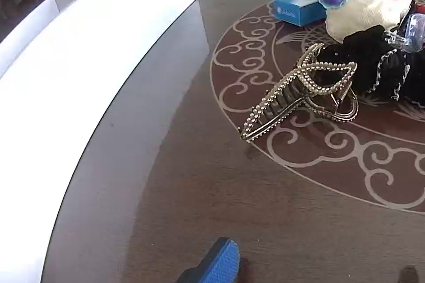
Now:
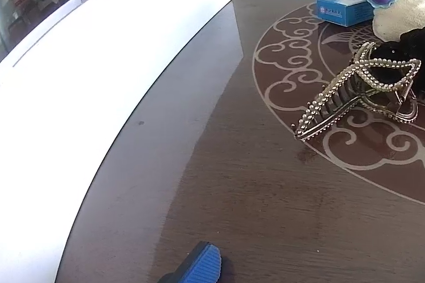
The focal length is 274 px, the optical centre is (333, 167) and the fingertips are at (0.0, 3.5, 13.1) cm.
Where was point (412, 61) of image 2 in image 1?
[350, 64]
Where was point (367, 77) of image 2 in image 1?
[306, 82]
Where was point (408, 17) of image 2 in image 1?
[358, 17]
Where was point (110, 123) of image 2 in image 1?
[84, 126]
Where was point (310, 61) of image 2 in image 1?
[263, 62]
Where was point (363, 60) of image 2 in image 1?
[305, 64]
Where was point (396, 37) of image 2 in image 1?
[342, 39]
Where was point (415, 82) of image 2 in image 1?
[354, 83]
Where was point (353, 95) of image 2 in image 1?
[298, 96]
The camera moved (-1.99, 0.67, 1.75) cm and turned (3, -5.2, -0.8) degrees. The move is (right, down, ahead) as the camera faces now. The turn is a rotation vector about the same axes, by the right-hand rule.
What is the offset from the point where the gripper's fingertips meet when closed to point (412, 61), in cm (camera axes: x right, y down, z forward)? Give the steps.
Same point in image 1: (350, 64)
Lens distortion: too large to triangulate
Depth: about 14.7 cm
Right of the camera: about 4.6 cm
Down from the camera: about -6.2 cm
From the fingertips = (right, down, depth) - fingertips = (4.6, -6.2, 14.7) - (0.0, 3.5, 13.1) = (4.6, -9.7, 1.6) cm
Between the fingers? no
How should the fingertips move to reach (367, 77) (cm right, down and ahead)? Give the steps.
Same point in image 1: (306, 82)
Lens distortion: small
With the camera's turn undone = (306, 82) rotated by (-3, 5.2, 0.8) degrees = (332, 98)
Disparity in x = 332 - 367 = -35 px
Pixels from centre = 332 - 333 = -1 px
Depth = (focal length * move right - pixels from centre * move ahead) / disparity = (274 * (-1.99) - (-1) * 1.75) / (-35) = (-545.26 - (-1.75)) / (-35) = -543.51 / (-35) = 15.5 cm
Right of the camera: about 2.0 cm
Down from the camera: about -5.3 cm
From the fingertips = (right, down, depth) - fingertips = (2.0, -5.3, 15.5) - (0.0, 3.5, 13.1) = (2.0, -8.8, 2.4) cm
Between the fingers? no
